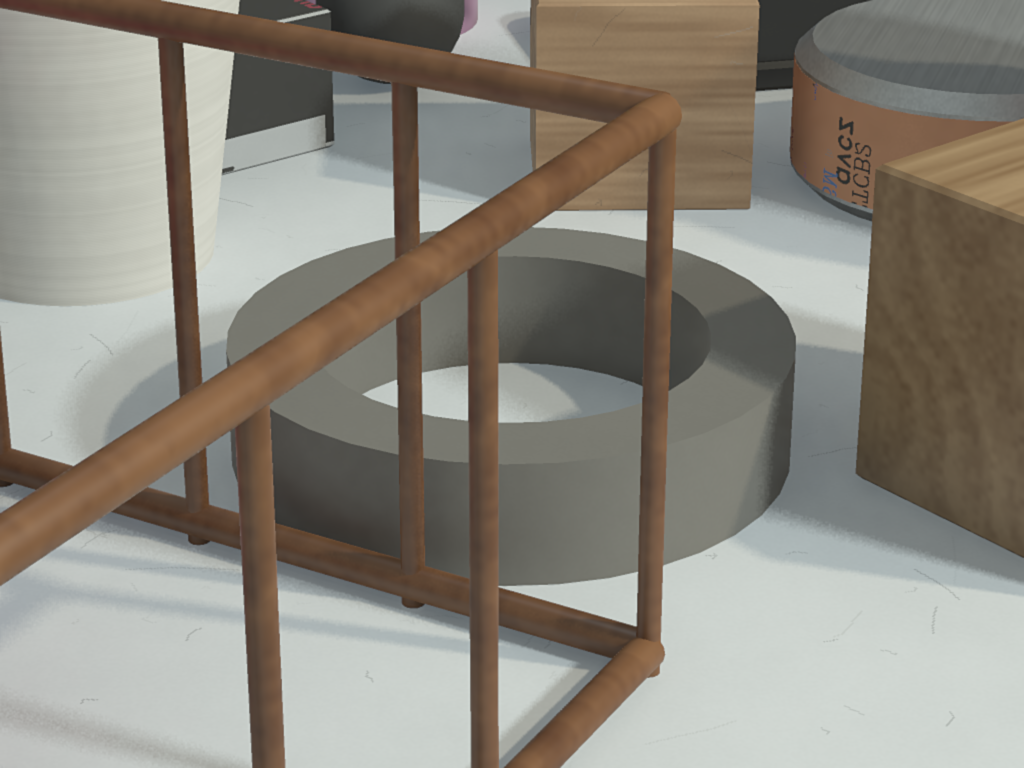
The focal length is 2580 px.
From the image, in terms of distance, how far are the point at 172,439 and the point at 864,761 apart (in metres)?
0.16

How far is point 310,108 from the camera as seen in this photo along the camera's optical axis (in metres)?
0.64

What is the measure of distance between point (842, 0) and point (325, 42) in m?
0.35

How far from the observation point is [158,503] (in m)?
0.47

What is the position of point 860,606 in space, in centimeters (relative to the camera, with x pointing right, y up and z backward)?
(6.0, -3.8, -44.5)

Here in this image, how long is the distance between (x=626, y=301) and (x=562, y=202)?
6.54 inches

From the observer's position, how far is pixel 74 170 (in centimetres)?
54.2

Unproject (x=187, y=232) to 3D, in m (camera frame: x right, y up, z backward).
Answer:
(-0.055, 0.026, -0.439)

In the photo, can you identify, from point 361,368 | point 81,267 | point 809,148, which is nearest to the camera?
point 361,368

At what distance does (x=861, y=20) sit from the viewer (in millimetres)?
630

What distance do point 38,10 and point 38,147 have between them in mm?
108

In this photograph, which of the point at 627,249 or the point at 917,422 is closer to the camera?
the point at 917,422

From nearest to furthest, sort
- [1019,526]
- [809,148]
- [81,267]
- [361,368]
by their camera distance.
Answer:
[1019,526] < [361,368] < [81,267] < [809,148]

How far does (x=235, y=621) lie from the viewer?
17.34 inches

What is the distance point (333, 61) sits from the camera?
407mm

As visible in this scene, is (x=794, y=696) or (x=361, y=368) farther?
(x=361, y=368)

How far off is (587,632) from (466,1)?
1.117 feet

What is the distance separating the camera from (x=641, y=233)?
0.60 m

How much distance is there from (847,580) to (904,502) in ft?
0.11

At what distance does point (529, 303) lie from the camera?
20.79 inches

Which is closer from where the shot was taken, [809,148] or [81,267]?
[81,267]

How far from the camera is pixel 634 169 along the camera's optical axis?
606mm

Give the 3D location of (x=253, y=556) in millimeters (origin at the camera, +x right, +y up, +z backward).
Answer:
(-31, -21, -307)
